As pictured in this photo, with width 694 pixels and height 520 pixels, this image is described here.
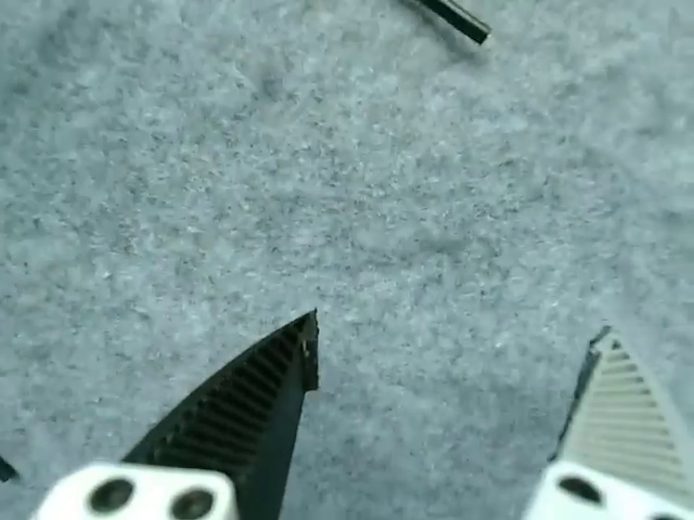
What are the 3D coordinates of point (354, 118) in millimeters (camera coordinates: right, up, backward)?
(2, 37, -128)

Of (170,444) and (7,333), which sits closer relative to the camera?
(170,444)

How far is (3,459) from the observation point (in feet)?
0.542

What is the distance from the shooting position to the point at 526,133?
0.127 meters

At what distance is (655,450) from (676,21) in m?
0.101

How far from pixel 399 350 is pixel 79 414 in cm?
10.5

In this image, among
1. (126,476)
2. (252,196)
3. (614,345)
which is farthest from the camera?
(252,196)

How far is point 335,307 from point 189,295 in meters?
0.043

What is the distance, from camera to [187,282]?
0.469 ft

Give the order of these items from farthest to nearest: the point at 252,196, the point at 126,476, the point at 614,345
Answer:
the point at 252,196 → the point at 614,345 → the point at 126,476

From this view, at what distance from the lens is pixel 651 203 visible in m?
0.131

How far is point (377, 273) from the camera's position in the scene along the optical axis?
0.457 feet

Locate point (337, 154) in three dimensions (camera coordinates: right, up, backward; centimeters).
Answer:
(-0.2, 2.8, -13.1)

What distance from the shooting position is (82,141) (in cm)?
13.4

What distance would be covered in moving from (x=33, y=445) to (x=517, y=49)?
190 millimetres

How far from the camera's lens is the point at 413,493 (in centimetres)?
16.0

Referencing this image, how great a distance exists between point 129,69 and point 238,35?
0.030 m

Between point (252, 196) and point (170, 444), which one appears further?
point (252, 196)

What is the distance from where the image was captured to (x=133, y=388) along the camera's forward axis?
154 mm

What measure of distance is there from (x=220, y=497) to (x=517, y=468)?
0.379 feet

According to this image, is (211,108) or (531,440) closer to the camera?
(211,108)

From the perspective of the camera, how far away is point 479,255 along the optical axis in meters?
0.137

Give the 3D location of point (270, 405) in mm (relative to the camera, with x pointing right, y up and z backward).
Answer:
(-15, -29, -97)
